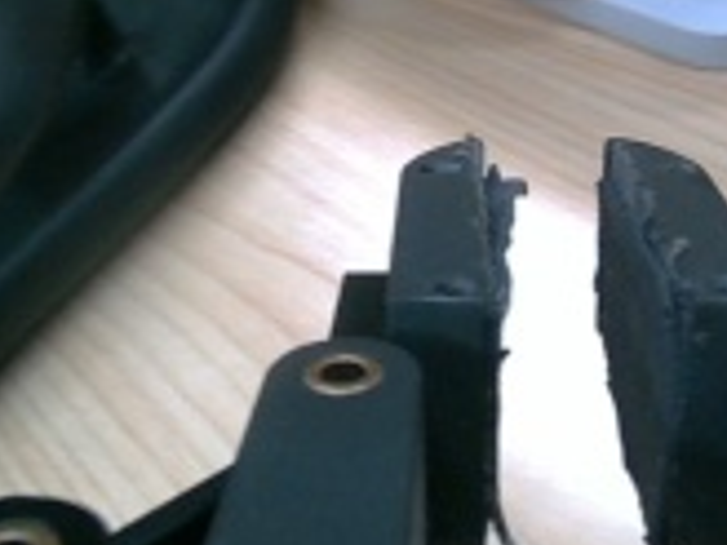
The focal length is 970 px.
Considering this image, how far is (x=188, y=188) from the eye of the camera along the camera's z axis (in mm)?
246

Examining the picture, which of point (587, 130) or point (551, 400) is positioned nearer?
point (551, 400)

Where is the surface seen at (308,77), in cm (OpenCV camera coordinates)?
(-1.4, -5.1, 24.9)

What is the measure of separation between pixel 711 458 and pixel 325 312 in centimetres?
14.1

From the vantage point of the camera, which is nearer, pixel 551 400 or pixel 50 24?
pixel 551 400

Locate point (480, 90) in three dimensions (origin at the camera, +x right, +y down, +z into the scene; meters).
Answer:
(0.028, -0.044, 0.227)

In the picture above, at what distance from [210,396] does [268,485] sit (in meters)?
0.155

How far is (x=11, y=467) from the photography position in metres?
0.227

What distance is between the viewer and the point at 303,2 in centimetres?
26.2

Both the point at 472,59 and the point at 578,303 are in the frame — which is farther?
the point at 472,59

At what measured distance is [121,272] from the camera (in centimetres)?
24.1

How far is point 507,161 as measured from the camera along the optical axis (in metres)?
0.215

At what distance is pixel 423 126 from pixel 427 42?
2.6 cm

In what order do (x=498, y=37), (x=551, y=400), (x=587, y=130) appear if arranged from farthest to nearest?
(x=498, y=37), (x=587, y=130), (x=551, y=400)

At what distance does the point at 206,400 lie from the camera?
0.708 feet

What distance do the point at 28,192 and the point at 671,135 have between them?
0.147 metres

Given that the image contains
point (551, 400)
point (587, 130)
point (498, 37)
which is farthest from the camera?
point (498, 37)

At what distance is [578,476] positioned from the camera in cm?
17.9

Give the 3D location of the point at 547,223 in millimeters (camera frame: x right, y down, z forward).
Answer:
(40, -10, 204)

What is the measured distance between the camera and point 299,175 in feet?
0.772

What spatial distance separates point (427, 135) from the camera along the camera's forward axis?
0.226m

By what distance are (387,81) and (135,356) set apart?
88 mm

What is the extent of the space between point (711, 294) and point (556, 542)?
111 mm
